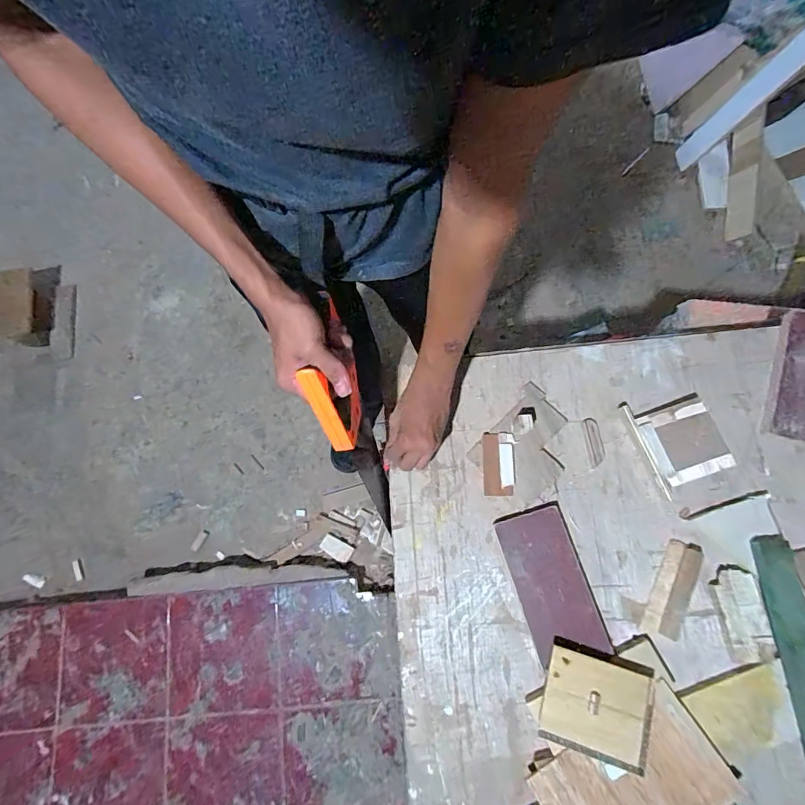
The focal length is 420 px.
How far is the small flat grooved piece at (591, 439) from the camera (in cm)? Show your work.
Edge pixels: (588, 417), (599, 464)
Real size: about 6.9 cm
Size in the image = sqrt((599 - 588)^2 + (464 - 417)^2) = 48 px
Distance = focal length * real size / size in the image = 420 * 6.9 / 48 = 60.4 cm
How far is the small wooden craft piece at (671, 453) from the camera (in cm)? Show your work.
Edge pixels: (623, 402), (673, 499)
Real size: about 15.1 cm
Size in the image = sqrt((673 - 623)^2 + (499 - 402)^2) = 109 px
Distance = focal length * real size / size in the image = 420 * 15.1 / 109 = 58.2 cm
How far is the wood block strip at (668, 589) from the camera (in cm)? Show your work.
Edge pixels: (684, 542), (652, 637)
Real size: about 13.3 cm
Size in the image = sqrt((684 - 652)^2 + (637 - 542)^2) = 100 px
Distance = focal length * real size / size in the image = 420 * 13.3 / 100 = 55.9 cm
